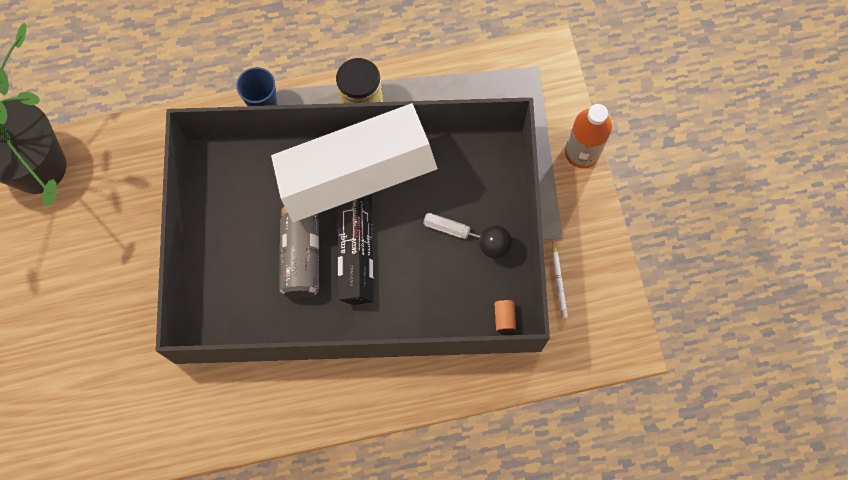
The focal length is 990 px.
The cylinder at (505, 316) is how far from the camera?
Roughly 1.60 m.
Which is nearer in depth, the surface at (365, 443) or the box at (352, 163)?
The box at (352, 163).
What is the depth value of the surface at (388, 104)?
Roughly 1.62 m.
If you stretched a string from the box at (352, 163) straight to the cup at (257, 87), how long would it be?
Roughly 0.28 m.
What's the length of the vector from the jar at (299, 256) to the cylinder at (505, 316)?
Roughly 0.35 m.
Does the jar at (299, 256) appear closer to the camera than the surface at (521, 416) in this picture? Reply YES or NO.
YES.
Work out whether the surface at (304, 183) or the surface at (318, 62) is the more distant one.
The surface at (318, 62).
